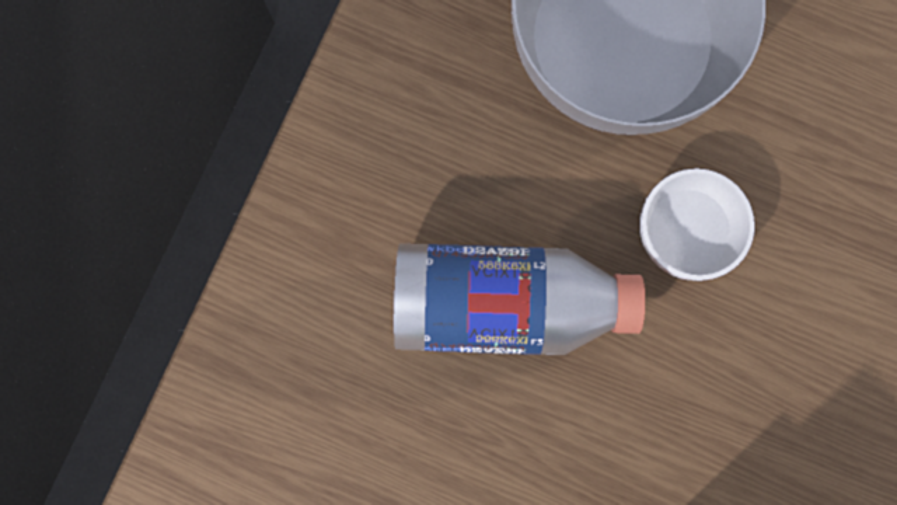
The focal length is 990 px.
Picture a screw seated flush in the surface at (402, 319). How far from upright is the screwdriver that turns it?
30°
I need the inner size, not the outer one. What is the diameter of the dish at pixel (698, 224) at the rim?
0.054 metres
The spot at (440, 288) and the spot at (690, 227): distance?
0.149 metres
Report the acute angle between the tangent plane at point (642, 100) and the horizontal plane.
0°
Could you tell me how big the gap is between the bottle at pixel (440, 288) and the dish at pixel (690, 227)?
0.013 metres
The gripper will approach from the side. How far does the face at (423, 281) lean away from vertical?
78°
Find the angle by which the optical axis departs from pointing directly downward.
8°
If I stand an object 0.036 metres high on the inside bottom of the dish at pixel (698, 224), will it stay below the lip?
No
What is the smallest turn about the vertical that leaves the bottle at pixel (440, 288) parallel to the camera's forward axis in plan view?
87°
